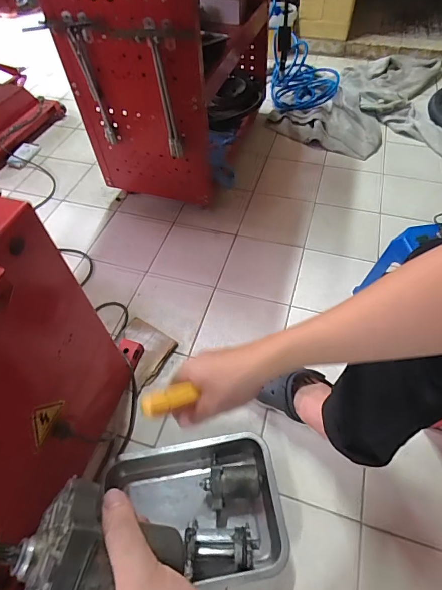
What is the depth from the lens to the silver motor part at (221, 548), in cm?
60.8
